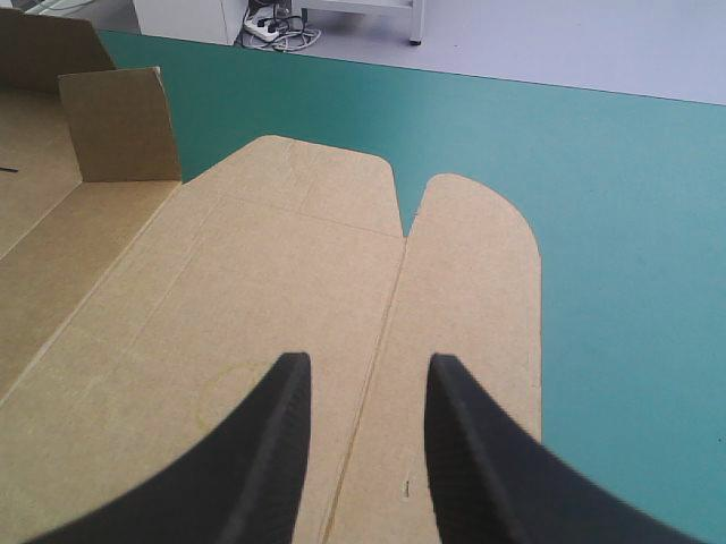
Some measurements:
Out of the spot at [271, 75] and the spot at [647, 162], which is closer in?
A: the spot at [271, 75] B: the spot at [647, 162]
B
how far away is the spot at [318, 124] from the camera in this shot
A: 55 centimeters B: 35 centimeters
A
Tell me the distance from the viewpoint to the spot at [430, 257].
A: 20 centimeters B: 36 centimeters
B
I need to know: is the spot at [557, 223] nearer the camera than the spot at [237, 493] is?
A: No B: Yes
A
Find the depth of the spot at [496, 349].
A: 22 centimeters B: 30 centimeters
B
